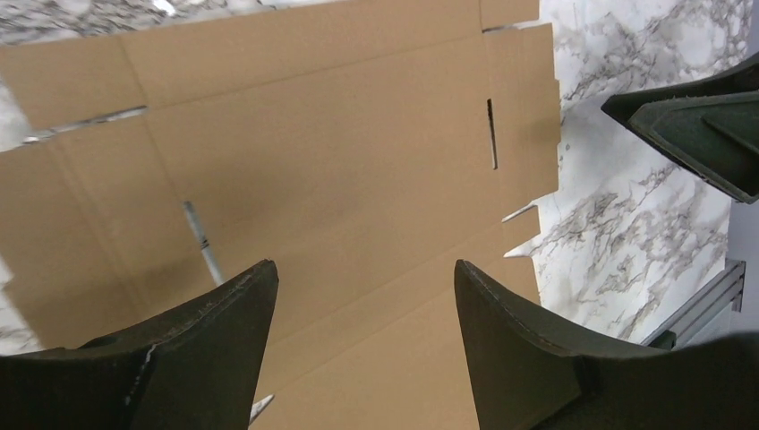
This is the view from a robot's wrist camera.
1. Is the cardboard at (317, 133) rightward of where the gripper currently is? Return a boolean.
false
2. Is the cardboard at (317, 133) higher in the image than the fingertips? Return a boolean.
true
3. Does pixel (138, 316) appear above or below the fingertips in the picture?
below
